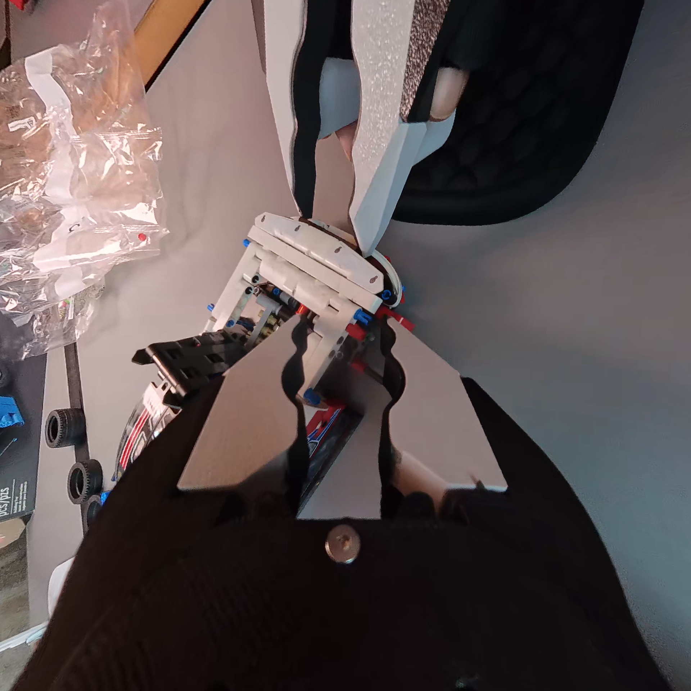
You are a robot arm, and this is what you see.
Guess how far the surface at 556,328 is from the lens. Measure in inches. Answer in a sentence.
The surface at 556,328 appears at a camera distance of 5.5 in.
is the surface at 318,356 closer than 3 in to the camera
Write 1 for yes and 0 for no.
0
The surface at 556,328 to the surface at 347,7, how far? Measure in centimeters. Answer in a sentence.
Taking depth into account, the surface at 556,328 and the surface at 347,7 are 16.7 cm apart.
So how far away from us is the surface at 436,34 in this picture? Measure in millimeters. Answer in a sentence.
The camera sees the surface at 436,34 at a depth of 83 mm.
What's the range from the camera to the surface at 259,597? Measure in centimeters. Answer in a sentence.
The surface at 259,597 lies at roughly 4.4 cm from the camera.
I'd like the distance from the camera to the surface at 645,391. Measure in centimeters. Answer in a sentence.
The surface at 645,391 has a depth from the camera of 12.3 cm.
